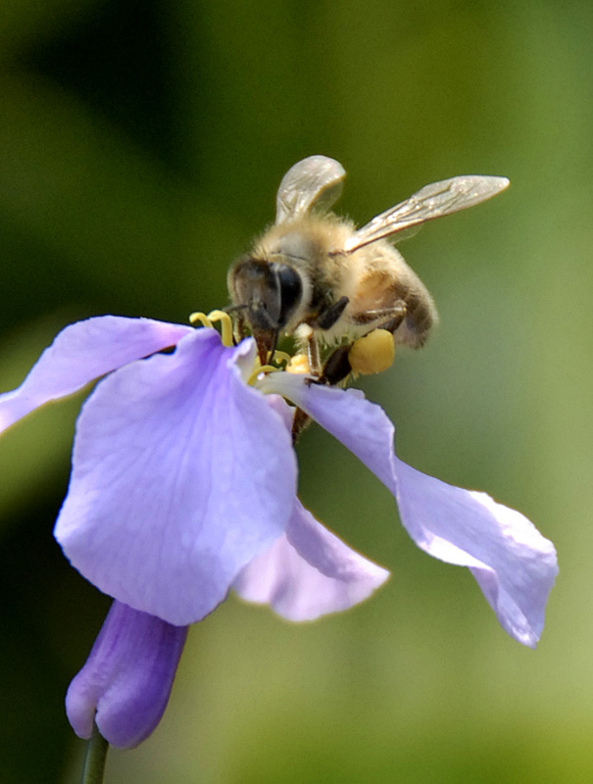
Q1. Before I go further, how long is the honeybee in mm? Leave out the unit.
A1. 15

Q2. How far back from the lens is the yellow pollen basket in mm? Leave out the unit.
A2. 69

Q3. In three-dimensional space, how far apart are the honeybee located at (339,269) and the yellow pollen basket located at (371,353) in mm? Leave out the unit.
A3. 6

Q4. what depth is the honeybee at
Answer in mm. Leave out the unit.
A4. 73

